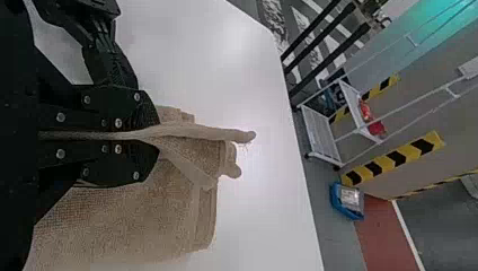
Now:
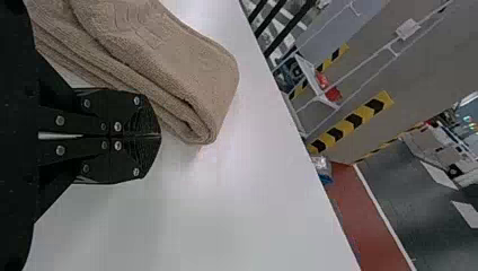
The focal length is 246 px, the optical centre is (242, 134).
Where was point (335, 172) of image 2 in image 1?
[369, 207]
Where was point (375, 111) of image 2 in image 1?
[423, 151]
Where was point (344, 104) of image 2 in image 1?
[388, 139]
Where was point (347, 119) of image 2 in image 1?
[389, 155]
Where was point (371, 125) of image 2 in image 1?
[416, 166]
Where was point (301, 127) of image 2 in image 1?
[337, 155]
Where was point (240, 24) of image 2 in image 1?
[275, 85]
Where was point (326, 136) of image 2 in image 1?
[363, 169]
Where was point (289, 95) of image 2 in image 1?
[329, 118]
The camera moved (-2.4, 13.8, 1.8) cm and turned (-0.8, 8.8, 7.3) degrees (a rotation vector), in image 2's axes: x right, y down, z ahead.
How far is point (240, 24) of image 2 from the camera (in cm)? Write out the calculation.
Match in image 1: (275, 85)
Lens distortion: small
Without the rotation = (275, 85) rotated by (0.8, -8.8, -7.3) degrees = (230, 80)
Disparity in y = 80 - 24 = 56 px
Pixels from centre = 80 - 134 = -54 px
Depth = (focal length * move down - pixels from centre * move ahead) / disparity = (246 * 13.8 - (-54) * 1.8) / 56 = (3394.8 - (-97.2)) / 56 = 3492 / 56 = 62.4 cm
